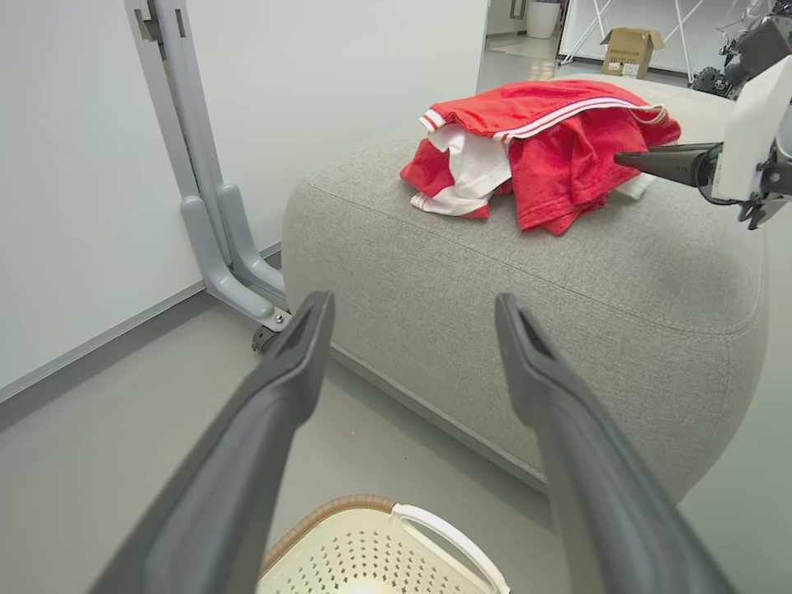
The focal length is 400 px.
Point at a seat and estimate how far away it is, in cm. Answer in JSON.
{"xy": [534, 289], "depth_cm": 36.2}
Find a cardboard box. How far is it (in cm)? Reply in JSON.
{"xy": [629, 49], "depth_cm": 275.7}
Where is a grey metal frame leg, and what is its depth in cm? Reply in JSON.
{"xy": [220, 205], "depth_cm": 70.2}
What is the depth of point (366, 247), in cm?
44.9
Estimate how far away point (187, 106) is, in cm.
60.2
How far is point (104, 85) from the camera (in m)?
0.504
